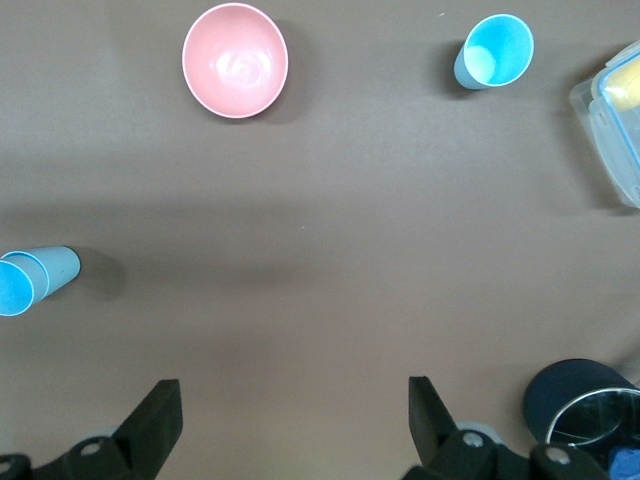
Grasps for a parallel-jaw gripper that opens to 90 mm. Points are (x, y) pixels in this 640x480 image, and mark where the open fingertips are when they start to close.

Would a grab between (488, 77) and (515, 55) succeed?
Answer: No

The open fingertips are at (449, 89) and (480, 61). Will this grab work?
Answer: Yes

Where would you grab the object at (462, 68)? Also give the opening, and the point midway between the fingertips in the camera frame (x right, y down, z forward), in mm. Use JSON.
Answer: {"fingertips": [[455, 83], [473, 68]], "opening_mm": 27, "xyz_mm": [175, -204, 472]}

